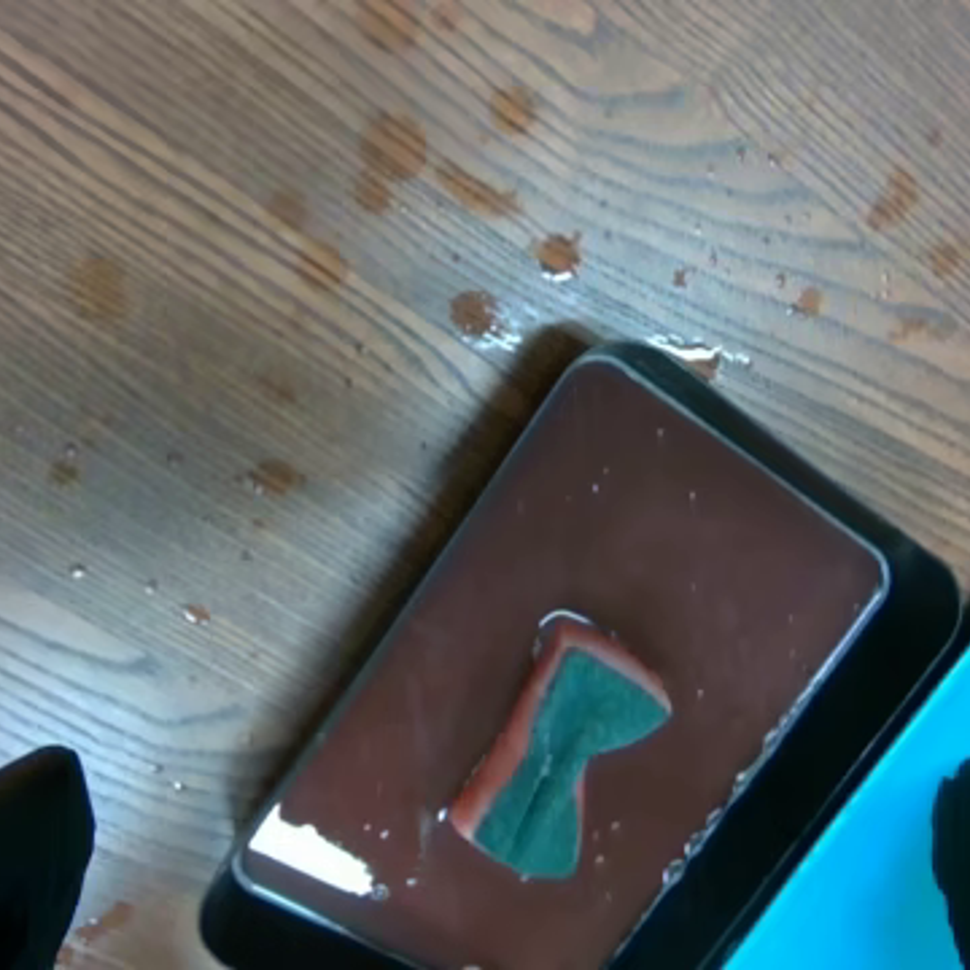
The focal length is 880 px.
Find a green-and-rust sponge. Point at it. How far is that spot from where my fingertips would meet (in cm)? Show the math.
Where the fingertips would meet: at (507, 797), depth ≈ 9.5 cm
Green-and-rust sponge: at (594, 704), depth ≈ 33.0 cm
Ahead = object depth − fingertip depth = 33.0 − 9.5 = 23.5 cm
Right of the fingertips ≈ 3.0 cm
Down from the fingertips ≈ 4.8 cm
Total distance = √(ahead² + right² + down²) = √(23.5² + 3.0² + 4.8²) = 24.2 cm
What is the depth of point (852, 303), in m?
0.342
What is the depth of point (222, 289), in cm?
30.2
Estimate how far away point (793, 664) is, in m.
0.368
